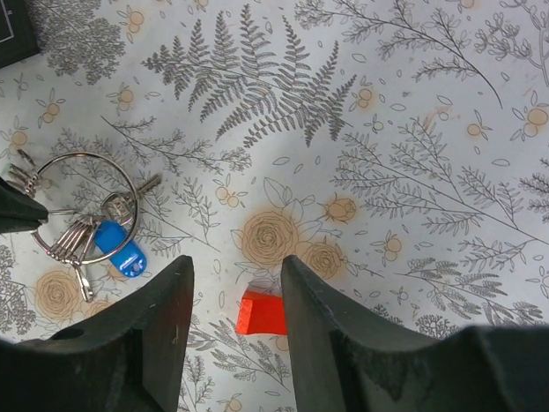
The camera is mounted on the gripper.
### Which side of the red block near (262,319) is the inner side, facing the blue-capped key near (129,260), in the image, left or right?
Left.

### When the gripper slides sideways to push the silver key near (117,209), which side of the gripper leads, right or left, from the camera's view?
Left.

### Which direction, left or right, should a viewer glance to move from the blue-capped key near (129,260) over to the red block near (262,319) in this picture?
Right.

